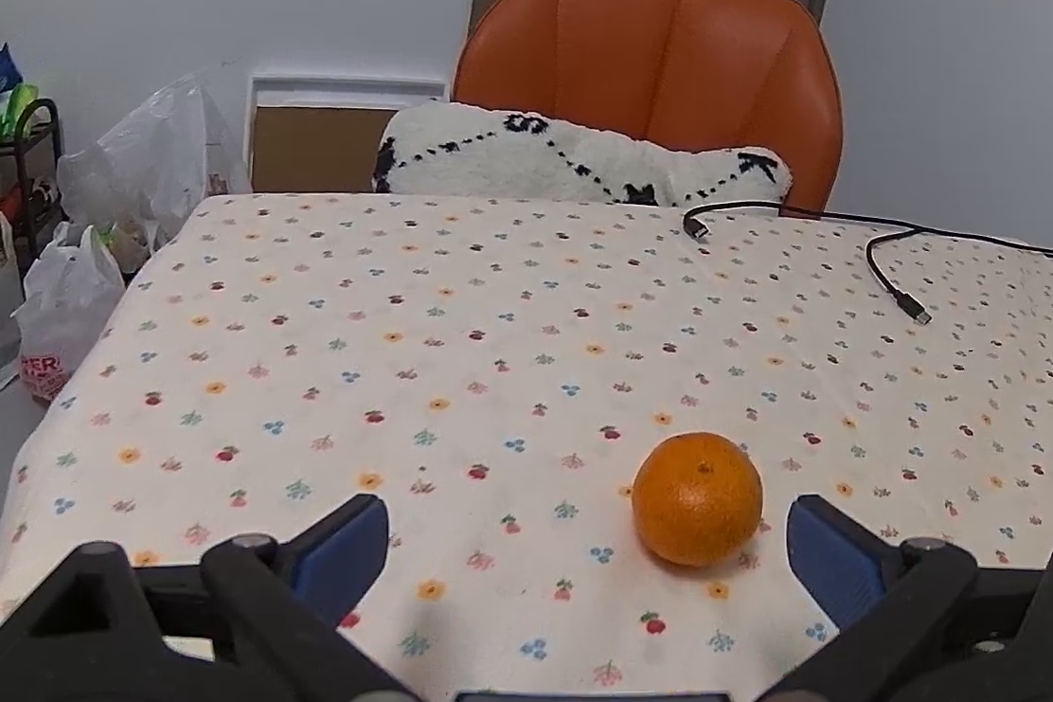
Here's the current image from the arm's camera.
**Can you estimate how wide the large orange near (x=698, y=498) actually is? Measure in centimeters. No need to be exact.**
Around 4 cm, I'd say.

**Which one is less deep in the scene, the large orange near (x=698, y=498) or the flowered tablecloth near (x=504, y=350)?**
The large orange is nearer the lens.

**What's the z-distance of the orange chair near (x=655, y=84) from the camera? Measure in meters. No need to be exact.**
0.88 m, roughly.

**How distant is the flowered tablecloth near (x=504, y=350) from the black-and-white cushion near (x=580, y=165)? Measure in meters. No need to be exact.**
About 0.52 m, straight-line.

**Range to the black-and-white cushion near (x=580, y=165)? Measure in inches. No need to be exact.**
It's 31 in away.

